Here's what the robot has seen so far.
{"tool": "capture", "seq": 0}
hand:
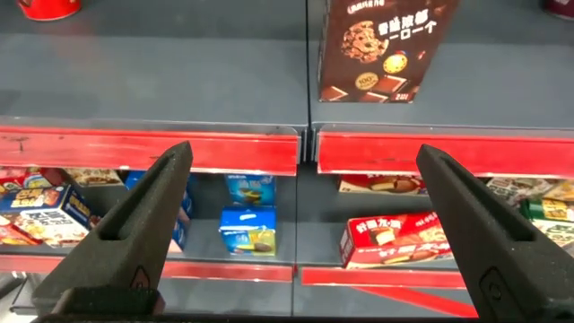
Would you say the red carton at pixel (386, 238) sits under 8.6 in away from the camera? No.
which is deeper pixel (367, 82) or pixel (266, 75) Pixel (266, 75).
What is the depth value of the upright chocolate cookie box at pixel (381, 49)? 9.4 in.
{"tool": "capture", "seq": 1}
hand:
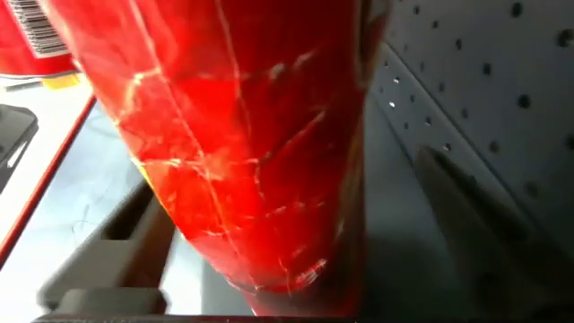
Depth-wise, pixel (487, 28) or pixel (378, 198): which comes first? Pixel (487, 28).
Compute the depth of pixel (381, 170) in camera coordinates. 8.7 in.
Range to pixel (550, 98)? 3.7 in.
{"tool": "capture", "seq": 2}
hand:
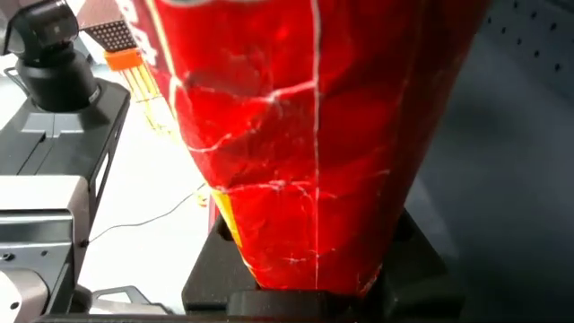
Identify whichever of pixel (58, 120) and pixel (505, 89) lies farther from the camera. Pixel (58, 120).
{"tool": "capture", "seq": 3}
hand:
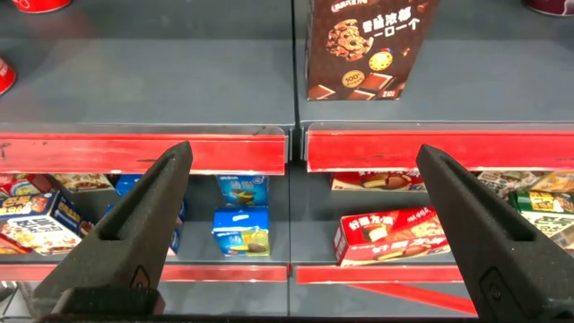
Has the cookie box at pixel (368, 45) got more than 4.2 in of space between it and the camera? Yes.
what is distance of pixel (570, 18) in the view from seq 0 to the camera 14.1 in.
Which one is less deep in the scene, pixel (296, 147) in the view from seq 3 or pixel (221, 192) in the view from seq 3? Pixel (296, 147) in the view from seq 3.
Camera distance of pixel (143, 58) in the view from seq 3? 12.9 in.
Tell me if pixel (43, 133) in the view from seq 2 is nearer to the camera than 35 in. Yes.
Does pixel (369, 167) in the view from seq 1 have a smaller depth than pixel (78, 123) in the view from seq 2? Yes.
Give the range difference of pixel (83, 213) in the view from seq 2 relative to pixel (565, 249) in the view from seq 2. 7.8 in.
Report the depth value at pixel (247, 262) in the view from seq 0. 22.9 in.
